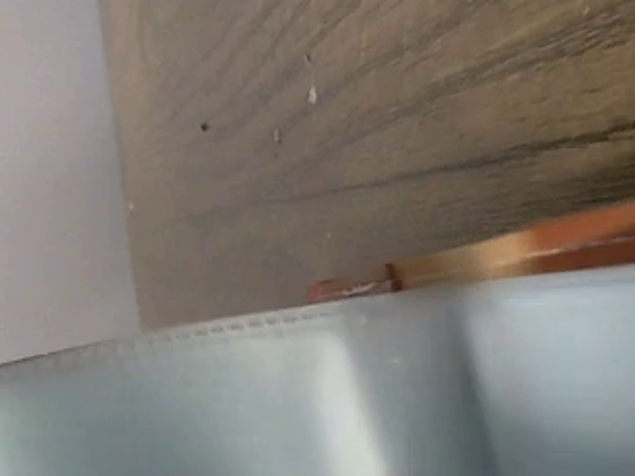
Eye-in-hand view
The distance between the lens and the spot at (23, 79) is 26.6 inches.
Looking at the spot at (510, 1) and the spot at (196, 202), the one further back is the spot at (196, 202).
The estimated depth of the spot at (211, 170) from the camera is 11.7 inches.
